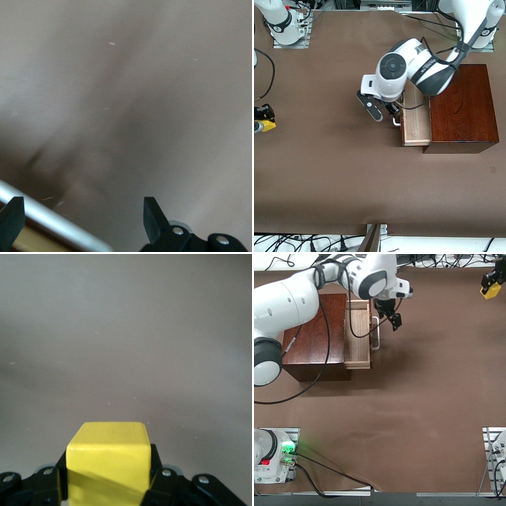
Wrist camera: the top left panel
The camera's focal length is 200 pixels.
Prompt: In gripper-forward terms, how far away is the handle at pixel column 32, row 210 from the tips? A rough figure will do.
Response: approx. 0.09 meters

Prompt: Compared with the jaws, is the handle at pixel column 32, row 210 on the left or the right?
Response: left

